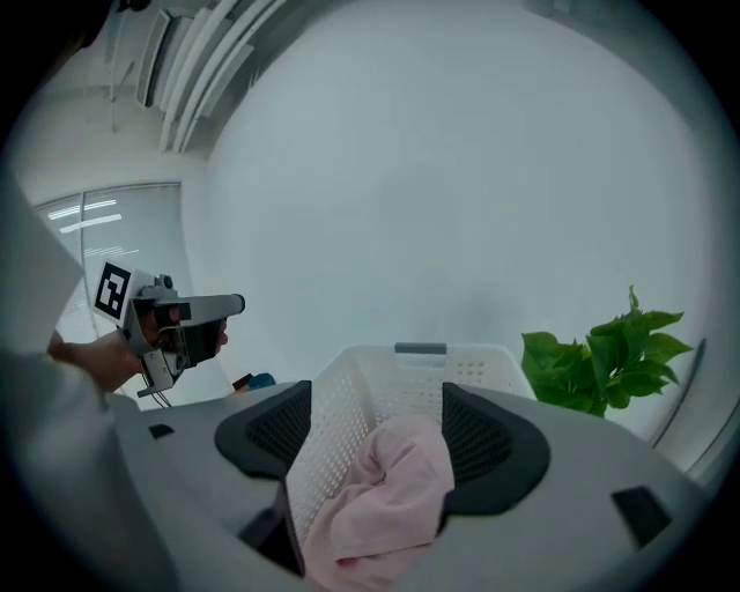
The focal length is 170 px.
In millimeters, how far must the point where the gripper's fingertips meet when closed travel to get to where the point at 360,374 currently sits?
225

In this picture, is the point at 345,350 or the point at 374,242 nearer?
the point at 345,350

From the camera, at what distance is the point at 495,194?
0.340m

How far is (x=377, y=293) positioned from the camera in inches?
18.72

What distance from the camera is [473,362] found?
23.1 cm

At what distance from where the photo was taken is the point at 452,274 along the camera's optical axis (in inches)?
15.98

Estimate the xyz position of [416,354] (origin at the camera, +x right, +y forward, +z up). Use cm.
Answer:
(7.4, 26.8, -9.6)

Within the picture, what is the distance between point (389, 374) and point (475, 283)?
302 millimetres

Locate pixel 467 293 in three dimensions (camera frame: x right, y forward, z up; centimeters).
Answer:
(24.3, 40.5, 0.4)

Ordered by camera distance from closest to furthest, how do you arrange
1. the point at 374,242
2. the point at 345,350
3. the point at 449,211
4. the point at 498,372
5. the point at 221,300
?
1. the point at 221,300
2. the point at 498,372
3. the point at 345,350
4. the point at 449,211
5. the point at 374,242

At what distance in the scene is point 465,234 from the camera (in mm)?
377

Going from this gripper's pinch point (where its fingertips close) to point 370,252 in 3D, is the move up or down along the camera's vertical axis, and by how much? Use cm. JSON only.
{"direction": "up", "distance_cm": 16.5}

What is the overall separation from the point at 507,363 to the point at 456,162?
17.64 inches

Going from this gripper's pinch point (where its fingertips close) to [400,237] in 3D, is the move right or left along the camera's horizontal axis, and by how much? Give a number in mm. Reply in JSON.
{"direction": "right", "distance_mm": 83}

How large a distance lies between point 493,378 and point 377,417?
24.7 cm

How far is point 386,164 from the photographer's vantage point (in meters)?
0.393

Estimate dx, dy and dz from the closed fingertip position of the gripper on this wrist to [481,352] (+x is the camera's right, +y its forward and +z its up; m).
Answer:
(0.171, 0.120, -0.032)

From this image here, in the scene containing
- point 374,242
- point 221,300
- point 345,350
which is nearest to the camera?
point 221,300

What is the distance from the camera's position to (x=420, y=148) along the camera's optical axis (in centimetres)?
35.8

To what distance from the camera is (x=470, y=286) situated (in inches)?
15.77

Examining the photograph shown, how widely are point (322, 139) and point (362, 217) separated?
312mm

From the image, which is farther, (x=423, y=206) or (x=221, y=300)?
(x=423, y=206)

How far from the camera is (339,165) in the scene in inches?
17.04

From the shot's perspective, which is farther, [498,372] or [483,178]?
[483,178]

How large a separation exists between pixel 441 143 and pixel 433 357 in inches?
19.48

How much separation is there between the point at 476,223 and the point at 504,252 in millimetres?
101

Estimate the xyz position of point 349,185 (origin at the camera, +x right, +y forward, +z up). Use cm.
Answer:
(-5.8, 43.6, 30.2)
